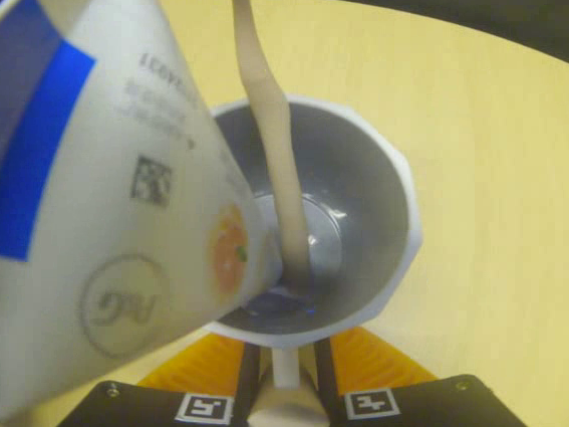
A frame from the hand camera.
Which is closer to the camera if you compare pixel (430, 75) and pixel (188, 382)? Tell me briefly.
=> Looks like pixel (188, 382).
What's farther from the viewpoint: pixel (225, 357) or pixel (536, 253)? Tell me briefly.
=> Pixel (536, 253) lies farther out.
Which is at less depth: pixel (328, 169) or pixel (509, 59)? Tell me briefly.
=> Pixel (328, 169), I think.
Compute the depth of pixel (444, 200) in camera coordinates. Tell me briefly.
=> I'd estimate 0.218 m.
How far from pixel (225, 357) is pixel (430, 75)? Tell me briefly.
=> Roughly 0.300 m.
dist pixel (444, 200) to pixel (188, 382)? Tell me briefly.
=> Around 0.210 m, point to point.
